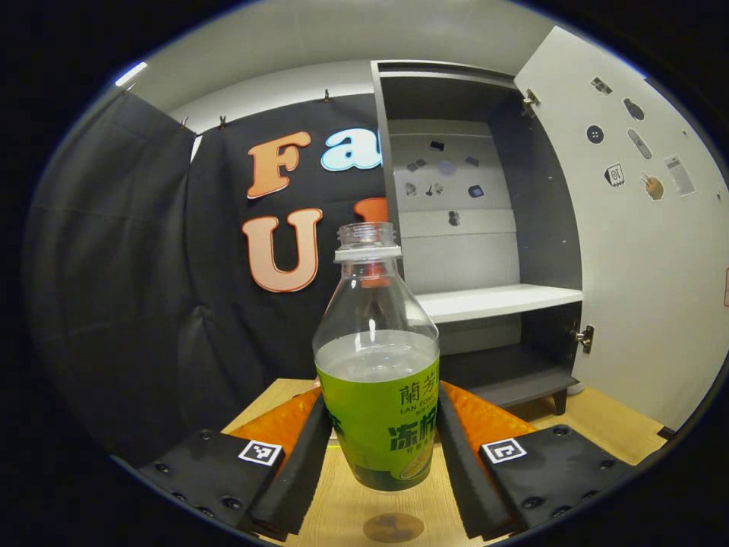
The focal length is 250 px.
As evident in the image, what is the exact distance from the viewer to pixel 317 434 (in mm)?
92

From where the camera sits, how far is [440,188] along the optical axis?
0.650 metres

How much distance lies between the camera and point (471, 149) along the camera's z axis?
0.626 metres

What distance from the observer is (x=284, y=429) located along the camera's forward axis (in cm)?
8.6

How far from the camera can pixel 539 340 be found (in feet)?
1.596

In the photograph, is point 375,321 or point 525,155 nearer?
point 375,321

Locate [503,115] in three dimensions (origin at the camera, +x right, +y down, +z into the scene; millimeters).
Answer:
(407, -547, 491)

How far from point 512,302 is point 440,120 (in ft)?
2.270

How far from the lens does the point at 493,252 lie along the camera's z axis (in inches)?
24.65

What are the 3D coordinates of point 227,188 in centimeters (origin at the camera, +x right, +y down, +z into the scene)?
(-60.6, -41.7, 88.1)

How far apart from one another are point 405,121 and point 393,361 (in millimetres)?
824

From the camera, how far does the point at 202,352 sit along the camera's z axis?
2.541ft

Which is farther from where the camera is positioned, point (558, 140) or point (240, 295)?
point (240, 295)

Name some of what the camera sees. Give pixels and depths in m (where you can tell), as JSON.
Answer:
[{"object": "clear bottle", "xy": [378, 357]}, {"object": "wooden table", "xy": [345, 502]}, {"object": "round brown coaster", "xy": [392, 527]}, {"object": "white shelf", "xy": [497, 301]}, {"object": "grey cabinet", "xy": [544, 229], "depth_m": 0.463}]

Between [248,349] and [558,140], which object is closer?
[558,140]

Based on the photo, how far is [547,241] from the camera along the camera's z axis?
0.458 metres

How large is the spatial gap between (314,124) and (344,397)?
114.4cm

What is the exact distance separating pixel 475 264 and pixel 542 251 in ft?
0.659
